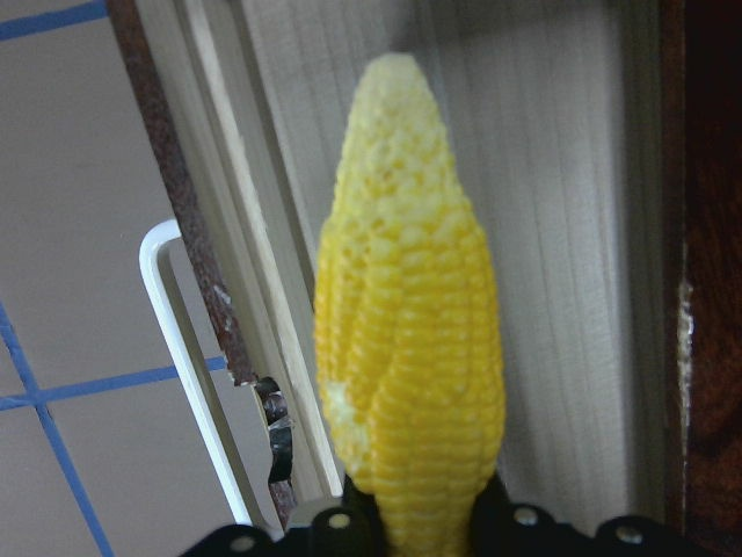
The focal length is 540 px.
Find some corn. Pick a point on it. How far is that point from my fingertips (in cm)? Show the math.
Where the fingertips would meet: pixel (415, 473), depth ≈ 16.0 cm
Corn: pixel (408, 333), depth ≈ 11.2 cm
Forward = object depth - fingertip depth = 11.2 - 16.0 = -4.8 cm
Right of the fingertips ≈ -0.5 cm
Down from the fingertips ≈ -4.6 cm
Straight-line distance = √(forward² + right² + down²) = √((-4.8)² + (-0.5)² + (-4.6)²) = 6.7 cm
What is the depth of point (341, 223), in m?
0.12
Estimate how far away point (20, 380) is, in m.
0.40
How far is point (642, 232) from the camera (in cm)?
23.8
